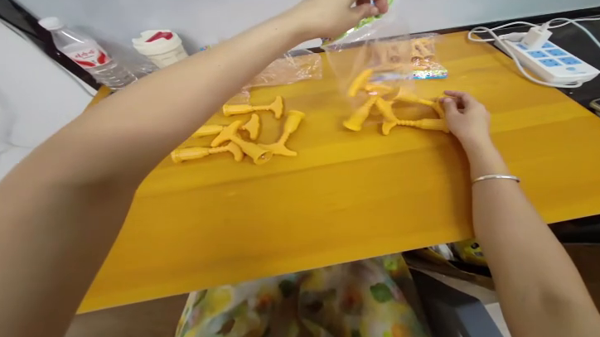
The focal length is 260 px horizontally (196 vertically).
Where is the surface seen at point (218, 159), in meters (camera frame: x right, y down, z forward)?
(-0.138, -0.023, 0.472)

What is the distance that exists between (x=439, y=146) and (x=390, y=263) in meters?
0.372

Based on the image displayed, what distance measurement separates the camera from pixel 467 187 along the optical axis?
0.391m

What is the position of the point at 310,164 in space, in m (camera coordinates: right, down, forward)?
(0.018, -0.011, 0.432)

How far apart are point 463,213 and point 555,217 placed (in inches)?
6.62

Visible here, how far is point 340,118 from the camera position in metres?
0.485

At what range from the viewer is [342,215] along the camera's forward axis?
1.259 feet

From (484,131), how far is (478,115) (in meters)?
0.033

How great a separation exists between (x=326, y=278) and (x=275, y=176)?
0.937ft

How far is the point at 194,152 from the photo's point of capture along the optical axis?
486 millimetres

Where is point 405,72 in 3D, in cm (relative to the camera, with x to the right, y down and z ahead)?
(22.1, -26.2, 48.9)

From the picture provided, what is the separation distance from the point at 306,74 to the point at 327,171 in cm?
29.7

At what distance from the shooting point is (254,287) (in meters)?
0.580

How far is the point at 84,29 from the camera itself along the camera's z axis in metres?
0.512

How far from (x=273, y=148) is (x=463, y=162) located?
31.2cm

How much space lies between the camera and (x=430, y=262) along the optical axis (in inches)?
32.93

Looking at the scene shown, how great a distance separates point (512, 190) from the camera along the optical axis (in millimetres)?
328

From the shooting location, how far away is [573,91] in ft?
1.442
